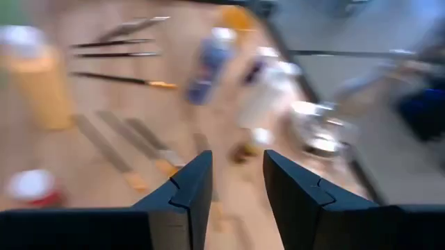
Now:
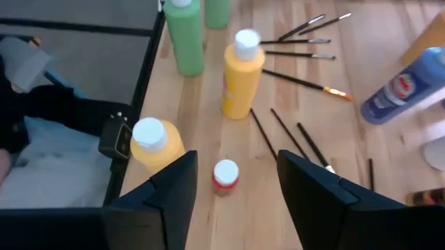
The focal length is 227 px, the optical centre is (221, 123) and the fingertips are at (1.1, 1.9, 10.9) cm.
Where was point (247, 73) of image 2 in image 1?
[37, 74]
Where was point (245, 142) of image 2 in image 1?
[75, 151]
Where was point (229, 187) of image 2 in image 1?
[41, 201]
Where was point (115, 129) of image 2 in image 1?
out of view
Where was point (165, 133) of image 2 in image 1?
out of view
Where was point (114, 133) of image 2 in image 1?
out of view
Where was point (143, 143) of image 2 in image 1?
out of view
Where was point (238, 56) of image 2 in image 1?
[16, 56]
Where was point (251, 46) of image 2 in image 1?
[30, 44]
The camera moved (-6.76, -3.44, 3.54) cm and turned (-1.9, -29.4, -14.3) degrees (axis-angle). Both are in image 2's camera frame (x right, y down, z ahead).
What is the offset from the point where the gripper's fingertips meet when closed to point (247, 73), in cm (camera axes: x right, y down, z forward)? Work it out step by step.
Same point in image 1: (37, 74)
Lens distortion: small
Corrected for the turn = (37, 74) rotated by (1.9, 29.4, 14.3) degrees = (195, 54)
Parallax in x = 195 − 247 = -52 px
Pixels from centre = 195 − 221 = -26 px
Depth = (focal length × move right − pixels from centre × move ahead) ÷ parallax = (227 × (-6.76) − (-26) × 3.54) ÷ (-52) = (-1534.52 − (-92.04)) ÷ (-52) = -1442.48 ÷ (-52) = 27.7 cm
Right of the camera = (x − centre x) × depth ÷ focal length = (247 − 221) × 27.7 ÷ 227 = 3.2 cm
Down from the camera = (y − centre y) × depth ÷ focal length = (73 − 123) × 27.7 ÷ 227 = -6.1 cm
From the fingertips = (right, down, depth) − fingertips = (3.2, -6.1, 27.7) − (1.1, 1.9, 10.9) = (2.1, -8.0, 16.8) cm
If I closed now, would that point be between the fingertips? no
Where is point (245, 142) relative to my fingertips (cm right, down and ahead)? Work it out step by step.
Same point in image 1: (75, 151)
Lens distortion: small
Corrected for the turn = (75, 151) rotated by (1.9, 29.4, 14.3) degrees = (206, 122)
Parallax in x = 206 − 245 = -39 px
Pixels from centre = 206 − 221 = -15 px
Depth = (focal length × move right − pixels from centre × move ahead) ÷ parallax = (227 × (-6.76) − (-15) × 3.54) ÷ (-39) = (-1534.52 − (-53.1)) ÷ (-39) = -1481.42 ÷ (-39) = 38.0 cm
Right of the camera = (x − centre x) × depth ÷ focal length = (245 − 221) × 38.0 ÷ 227 = 4.0 cm
Down from the camera = (y − centre y) × depth ÷ focal length = (142 − 123) × 38.0 ÷ 227 = 3.2 cm
From the fingertips = (right, down, depth) − fingertips = (4.0, 3.2, 38.0) − (1.1, 1.9, 10.9) = (2.9, 1.3, 27.1) cm
If I closed now, would that point be between the fingertips? no
